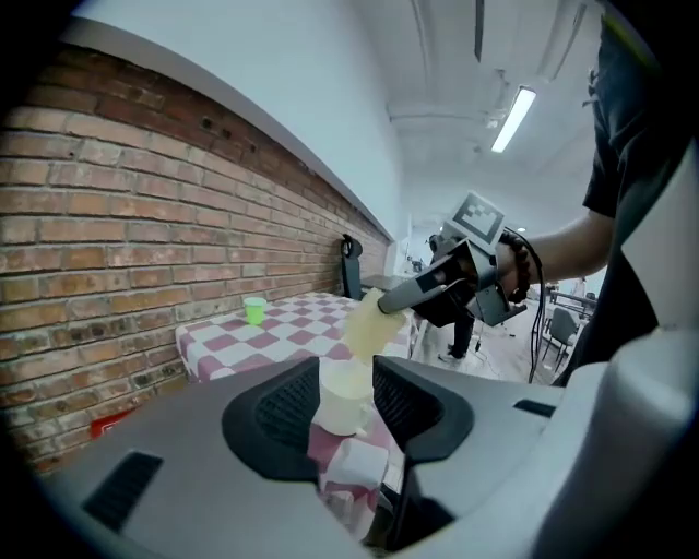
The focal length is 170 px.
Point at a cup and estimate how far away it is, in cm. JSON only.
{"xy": [256, 306], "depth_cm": 48.9}
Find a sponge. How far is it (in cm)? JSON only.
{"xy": [369, 329], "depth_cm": 21.4}
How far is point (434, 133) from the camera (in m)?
2.126
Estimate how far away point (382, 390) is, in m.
0.082
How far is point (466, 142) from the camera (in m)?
2.078
